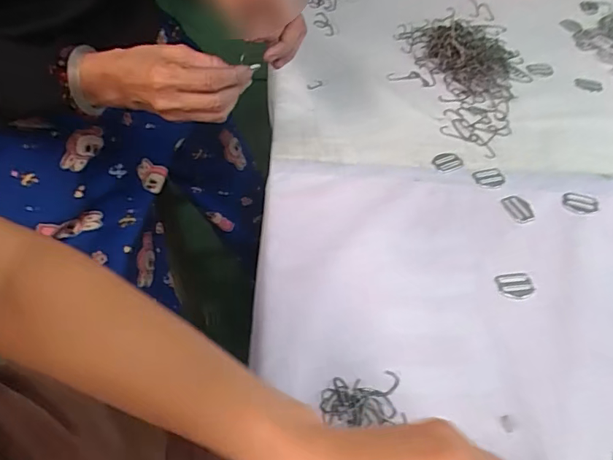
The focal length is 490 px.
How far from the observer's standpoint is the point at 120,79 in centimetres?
44.2

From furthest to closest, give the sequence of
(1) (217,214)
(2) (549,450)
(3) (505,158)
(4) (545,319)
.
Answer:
(1) (217,214) → (3) (505,158) → (4) (545,319) → (2) (549,450)

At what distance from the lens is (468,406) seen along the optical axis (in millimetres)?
369

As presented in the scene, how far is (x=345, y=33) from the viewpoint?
660mm

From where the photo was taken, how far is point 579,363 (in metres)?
0.398

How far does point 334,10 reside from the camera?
0.698 metres

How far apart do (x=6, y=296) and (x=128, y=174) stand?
393mm

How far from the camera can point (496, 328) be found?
0.411 metres

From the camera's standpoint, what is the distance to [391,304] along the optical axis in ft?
1.359

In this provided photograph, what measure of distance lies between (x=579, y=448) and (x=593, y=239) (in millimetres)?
205

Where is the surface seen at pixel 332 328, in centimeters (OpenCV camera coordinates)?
(2.1, 8.0, 39.8)

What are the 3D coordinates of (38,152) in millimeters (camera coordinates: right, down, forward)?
(-299, -87, 537)

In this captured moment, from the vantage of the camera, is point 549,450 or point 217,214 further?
point 217,214

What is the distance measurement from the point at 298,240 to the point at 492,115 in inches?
11.72

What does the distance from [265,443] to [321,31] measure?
0.559 meters

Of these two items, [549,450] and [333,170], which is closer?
[549,450]

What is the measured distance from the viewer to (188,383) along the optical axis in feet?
0.825

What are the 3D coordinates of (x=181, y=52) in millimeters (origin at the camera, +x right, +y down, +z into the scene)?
(-113, -160, 439)

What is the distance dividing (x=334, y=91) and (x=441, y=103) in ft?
0.420

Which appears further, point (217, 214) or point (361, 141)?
point (217, 214)

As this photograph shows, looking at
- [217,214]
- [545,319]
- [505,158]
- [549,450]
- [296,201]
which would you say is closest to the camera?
[549,450]

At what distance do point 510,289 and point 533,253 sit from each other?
0.051 meters

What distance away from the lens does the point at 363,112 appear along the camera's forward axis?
0.564m
